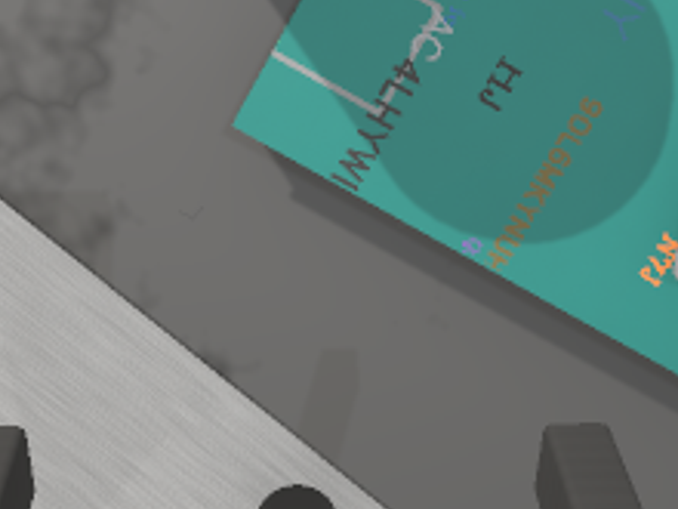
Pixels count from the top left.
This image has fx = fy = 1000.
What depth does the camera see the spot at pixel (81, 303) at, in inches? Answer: Around 40.7 inches
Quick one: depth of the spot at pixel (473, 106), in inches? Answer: Around 10.9 inches
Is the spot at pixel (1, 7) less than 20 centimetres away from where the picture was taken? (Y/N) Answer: N
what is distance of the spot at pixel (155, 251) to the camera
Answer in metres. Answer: Around 0.305 metres
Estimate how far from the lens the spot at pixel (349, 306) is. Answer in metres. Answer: Around 0.312 metres
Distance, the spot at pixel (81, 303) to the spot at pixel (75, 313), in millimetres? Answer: Around 12 millimetres
